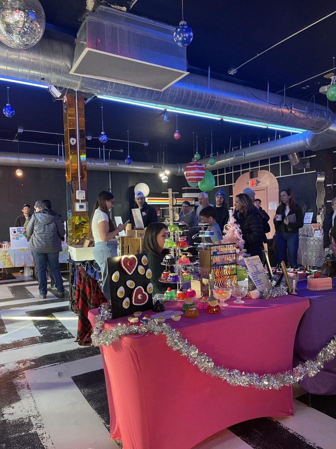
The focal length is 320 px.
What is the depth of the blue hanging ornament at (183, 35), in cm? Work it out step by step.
Opposite edges: (183, 20), (183, 47)
Physical size ≈ 25.3 cm
Apparent size = 47 - 20 = 27 px
Distance = focal length × physical size / apparent size = 320 × 25.3 / 27 = 299.9 cm
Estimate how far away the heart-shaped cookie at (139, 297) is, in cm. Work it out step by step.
Opposite edges: (140, 286), (140, 305)
Physical size ≈ 10.5 cm
Apparent size = 305 - 286 = 19 px
Distance = focal length × physical size / apparent size = 320 × 10.5 / 19 = 176.8 cm
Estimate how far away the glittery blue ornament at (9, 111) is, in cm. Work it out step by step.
Opposite edges: (8, 103), (8, 117)
Physical size ≈ 23.3 cm
Apparent size = 117 - 103 = 14 px
Distance = focal length × physical size / apparent size = 320 × 23.3 / 14 = 532.6 cm
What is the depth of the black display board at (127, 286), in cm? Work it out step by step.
Opposite edges: (129, 255), (129, 315)
Physical size ≈ 31.2 cm
Apparent size = 315 - 255 = 60 px
Distance = focal length × physical size / apparent size = 320 × 31.2 / 60 = 166.4 cm
